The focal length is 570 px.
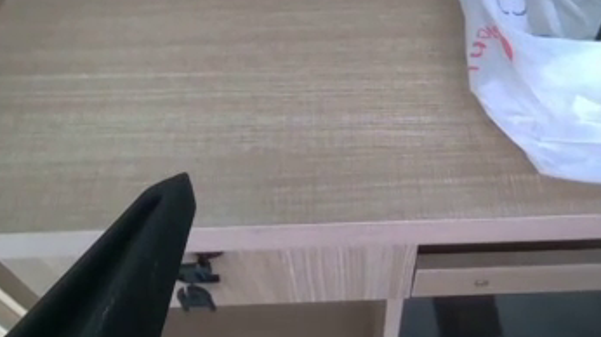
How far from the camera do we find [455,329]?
0.99 metres

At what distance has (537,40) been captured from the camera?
11.36 inches

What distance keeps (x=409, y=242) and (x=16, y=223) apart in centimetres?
23.4

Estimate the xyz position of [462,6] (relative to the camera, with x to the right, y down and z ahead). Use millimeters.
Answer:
(121, -118, 418)

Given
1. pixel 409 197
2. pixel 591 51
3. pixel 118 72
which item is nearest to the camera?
pixel 591 51

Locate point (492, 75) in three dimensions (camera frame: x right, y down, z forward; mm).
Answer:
(115, -54, 332)

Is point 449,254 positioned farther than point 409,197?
Yes

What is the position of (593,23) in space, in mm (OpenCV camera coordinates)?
(226, -112, 426)

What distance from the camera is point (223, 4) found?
467 mm

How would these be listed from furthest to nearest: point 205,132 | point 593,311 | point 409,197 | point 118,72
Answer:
1. point 593,311
2. point 118,72
3. point 205,132
4. point 409,197

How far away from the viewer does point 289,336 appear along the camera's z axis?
2.925 feet

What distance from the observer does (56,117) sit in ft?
1.32

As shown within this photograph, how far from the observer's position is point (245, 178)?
1.182 feet

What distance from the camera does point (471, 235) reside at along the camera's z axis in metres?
0.34

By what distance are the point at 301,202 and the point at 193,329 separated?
24.65 inches

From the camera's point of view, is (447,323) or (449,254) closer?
(449,254)

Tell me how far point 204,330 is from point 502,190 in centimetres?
67.2

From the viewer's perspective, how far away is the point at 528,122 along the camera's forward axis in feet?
1.06

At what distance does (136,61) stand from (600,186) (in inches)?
12.97

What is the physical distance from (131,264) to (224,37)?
36.3cm

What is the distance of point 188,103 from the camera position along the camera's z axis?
0.40m

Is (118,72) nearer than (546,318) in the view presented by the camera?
Yes

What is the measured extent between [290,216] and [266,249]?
0.03m
